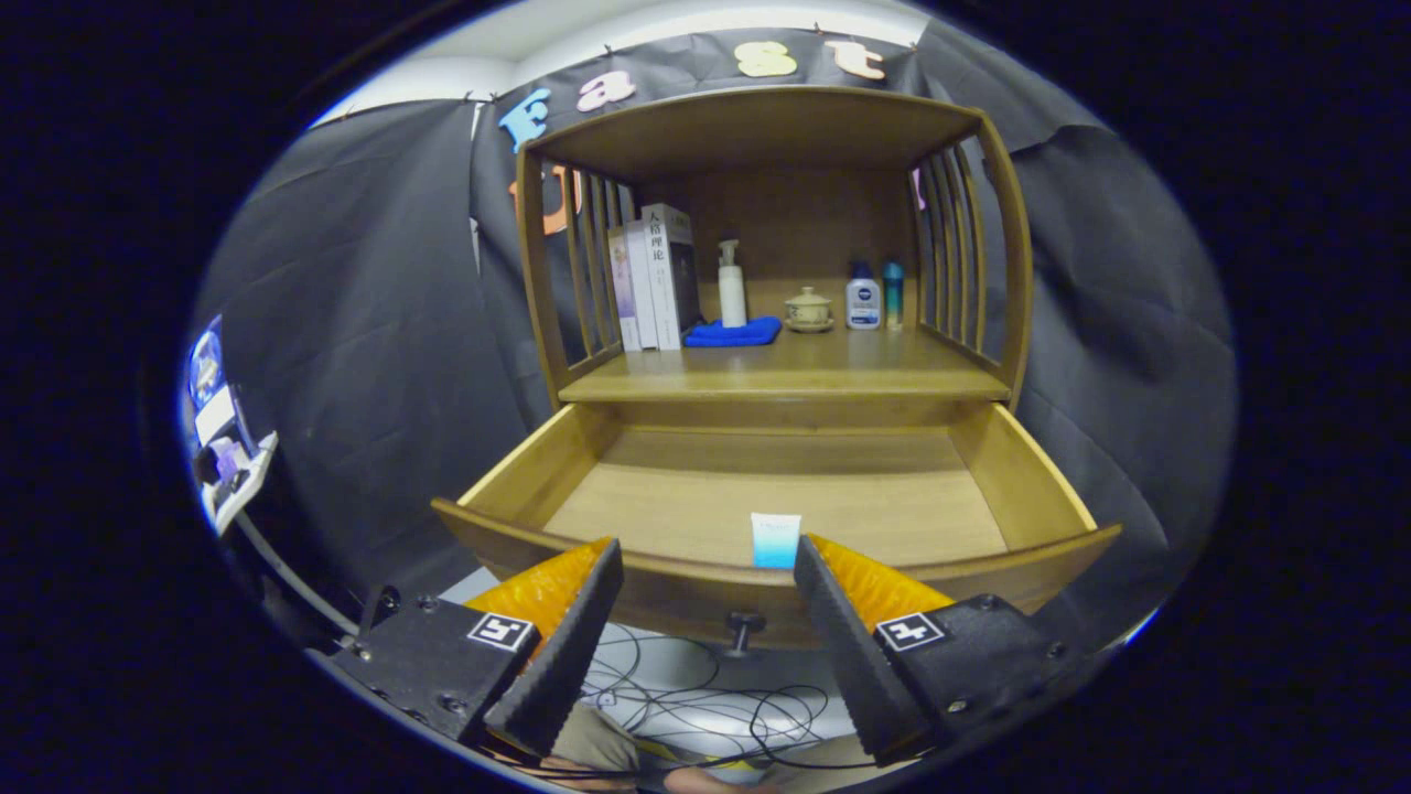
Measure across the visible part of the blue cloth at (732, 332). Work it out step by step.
Physical size ≈ 14.9 cm
Edge pixels: (687, 336), (780, 329)
Size in the image = √((780 - 687)² + (336 - 329)²) = 93 px
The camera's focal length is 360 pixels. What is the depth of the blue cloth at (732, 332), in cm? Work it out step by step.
Distance = focal length · physical size / size in the image = 360 · 14.9 / 93 = 57.7 cm
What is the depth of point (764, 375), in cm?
38.8
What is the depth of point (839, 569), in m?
0.111
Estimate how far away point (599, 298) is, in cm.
49.9
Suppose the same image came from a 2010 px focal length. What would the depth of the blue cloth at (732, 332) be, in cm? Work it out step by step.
Distance = focal length · physical size / size in the image = 2010 · 14.9 / 93 = 322.0 cm
